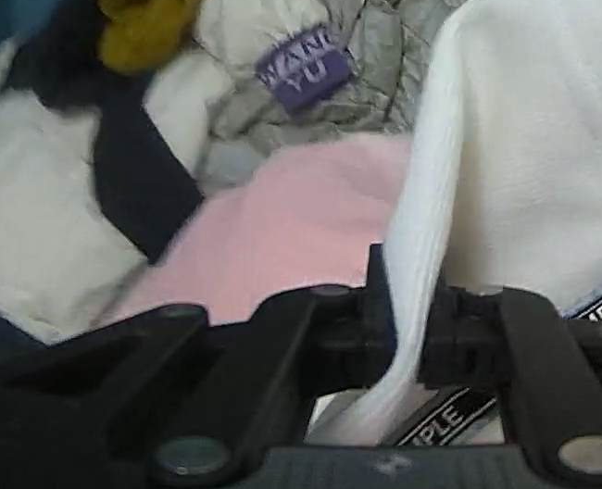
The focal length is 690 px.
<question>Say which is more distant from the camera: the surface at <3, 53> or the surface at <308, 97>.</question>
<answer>the surface at <3, 53></answer>
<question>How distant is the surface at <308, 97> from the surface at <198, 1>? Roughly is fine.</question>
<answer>20 centimeters</answer>
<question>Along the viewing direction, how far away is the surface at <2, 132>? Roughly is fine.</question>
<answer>102 centimeters</answer>
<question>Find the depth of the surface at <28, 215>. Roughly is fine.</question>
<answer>87 centimeters</answer>
